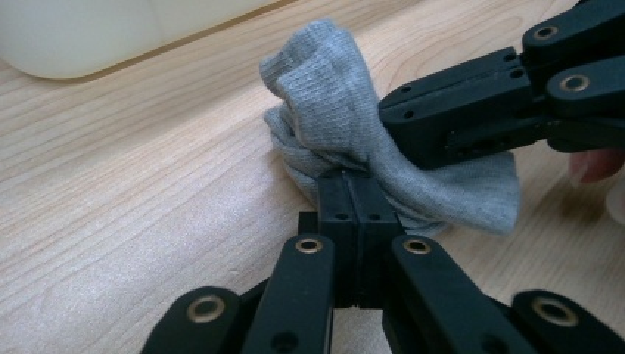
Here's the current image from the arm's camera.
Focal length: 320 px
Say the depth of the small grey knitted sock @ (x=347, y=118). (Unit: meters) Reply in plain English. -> Measured from the camera, the small grey knitted sock @ (x=347, y=118) is 0.080 m away.
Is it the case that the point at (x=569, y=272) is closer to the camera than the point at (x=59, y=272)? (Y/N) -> N
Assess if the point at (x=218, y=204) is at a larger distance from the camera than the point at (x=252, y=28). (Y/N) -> N
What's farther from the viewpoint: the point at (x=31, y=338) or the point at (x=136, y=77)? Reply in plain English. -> Comparing the point at (x=31, y=338) with the point at (x=136, y=77), the object at greater depth is the point at (x=136, y=77).
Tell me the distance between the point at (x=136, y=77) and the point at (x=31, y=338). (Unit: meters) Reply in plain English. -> The vector from the point at (x=136, y=77) to the point at (x=31, y=338) has a length of 0.103 m.
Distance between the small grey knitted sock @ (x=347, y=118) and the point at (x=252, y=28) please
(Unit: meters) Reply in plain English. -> The actual distance between the small grey knitted sock @ (x=347, y=118) and the point at (x=252, y=28) is close to 0.115 m.
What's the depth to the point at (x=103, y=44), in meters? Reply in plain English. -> The distance between the camera and the point at (x=103, y=44) comes out to 0.128 m.
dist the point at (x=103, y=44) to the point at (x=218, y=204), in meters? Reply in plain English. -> The point at (x=103, y=44) and the point at (x=218, y=204) are 0.081 m apart.
